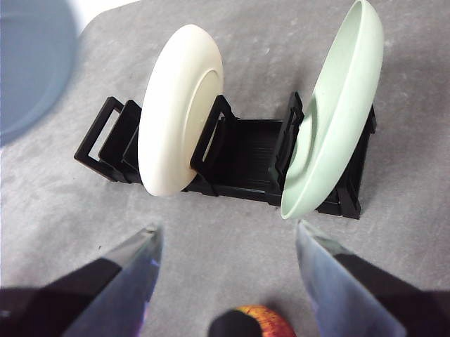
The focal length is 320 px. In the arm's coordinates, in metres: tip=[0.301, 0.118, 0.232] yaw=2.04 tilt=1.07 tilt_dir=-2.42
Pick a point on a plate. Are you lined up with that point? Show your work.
Plate: pixel (186, 78)
Where the gripper would land if lowered straight down: (325, 325)
Offset right in the picture: about -0.066 m
Offset up in the picture: about 0.185 m
Picture right, in the arm's axes = (cos(yaw), sin(yaw)) = (cos(2.04), sin(2.04)) = (-0.452, 0.892)
Picture up, in the arm's axes = (-sin(yaw), cos(yaw)) = (-0.892, -0.452)
Move = offset right * picture right + offset up * picture up = -0.066 * (-0.452, 0.892) + 0.185 * (-0.892, -0.452) = (-0.135, -0.142) m
Goal = tip + move = (0.301, 0.118) + (-0.135, -0.142) = (0.166, -0.024) m
Distance to move = sqrt((-0.135)^2 + (-0.142)^2) = 0.196 m
Lined up (within 0.02 m)? 0.196 >= 0.02, so no
